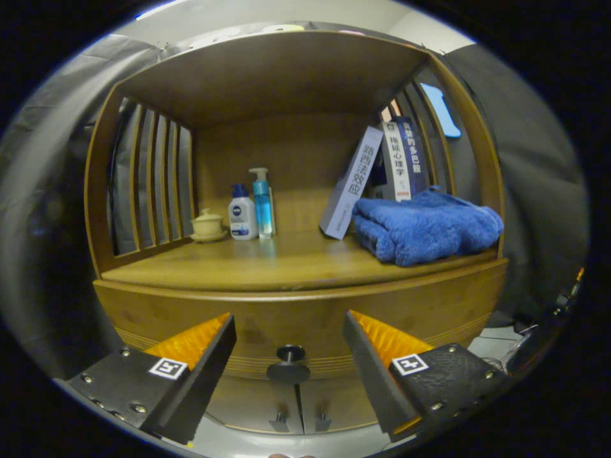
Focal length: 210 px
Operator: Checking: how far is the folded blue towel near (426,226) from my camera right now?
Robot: About 17.8 centimeters.
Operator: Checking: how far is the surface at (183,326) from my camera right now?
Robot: About 16.7 centimeters.
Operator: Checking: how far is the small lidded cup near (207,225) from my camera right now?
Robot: About 41.7 centimeters.
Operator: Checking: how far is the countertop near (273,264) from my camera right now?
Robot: About 24.4 centimeters.
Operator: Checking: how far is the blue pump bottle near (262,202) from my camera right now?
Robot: About 44.8 centimeters.
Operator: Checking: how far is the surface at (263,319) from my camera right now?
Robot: About 16.7 centimeters.
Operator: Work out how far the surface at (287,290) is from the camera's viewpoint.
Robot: About 17.9 centimeters.
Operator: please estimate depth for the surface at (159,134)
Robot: About 33.1 centimeters.
